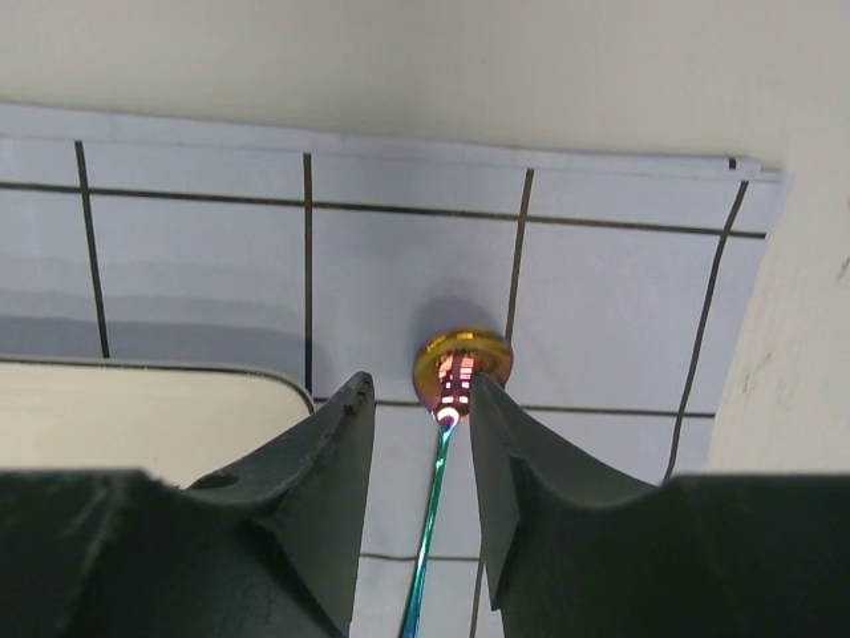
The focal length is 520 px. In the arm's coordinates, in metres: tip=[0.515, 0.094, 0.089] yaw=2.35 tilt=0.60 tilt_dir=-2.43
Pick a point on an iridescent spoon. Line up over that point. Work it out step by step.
Iridescent spoon: pixel (461, 367)
Going straight down, the gripper lands at: (416, 320)
Gap right in the picture ≈ 0.016 m
Gap up in the picture ≈ -0.013 m
Picture right, in the arm's axes = (cos(yaw), sin(yaw)) = (cos(2.35), sin(2.35)) = (-0.703, 0.711)
Picture up, in the arm's axes = (-sin(yaw), cos(yaw)) = (-0.711, -0.703)
Move = gap right × picture right + gap up × picture up = 0.016 × (-0.703, 0.711) + (-0.013) × (-0.711, -0.703) = (-0.002, 0.021) m
Target = tip + move = (0.515, 0.094) + (-0.002, 0.021) = (0.513, 0.115) m
Distance to move = √((-0.002)² + 0.021²) = 0.021 m
Lined up before the move (within 0.02 m)? 0.021 ≥ 0.02, so no
